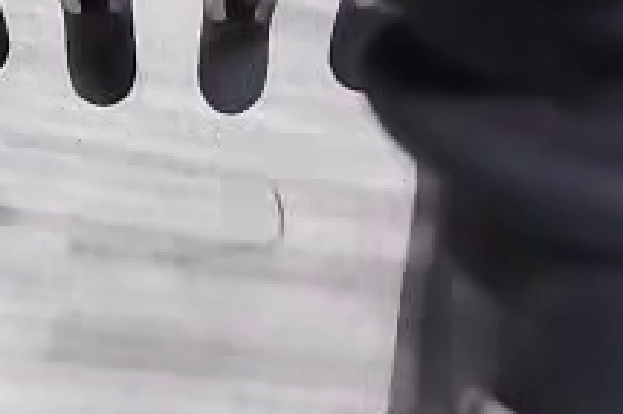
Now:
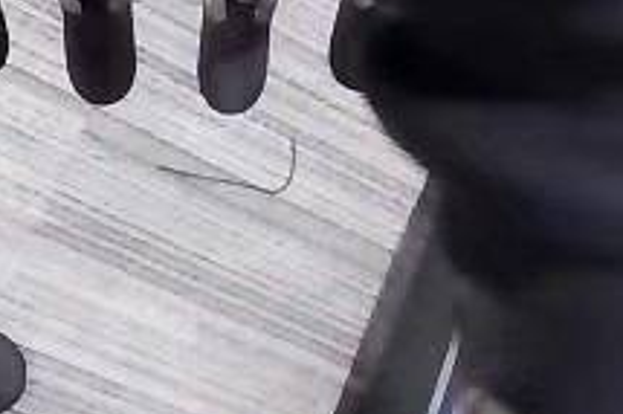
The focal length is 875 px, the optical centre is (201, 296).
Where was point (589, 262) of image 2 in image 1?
on the gripper
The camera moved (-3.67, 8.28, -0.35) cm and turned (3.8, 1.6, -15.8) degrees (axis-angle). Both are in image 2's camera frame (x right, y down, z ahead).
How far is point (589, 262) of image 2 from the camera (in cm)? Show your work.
In image 1: it moves with the camera, so can't triangulate
Depth ≈ 6.5 cm
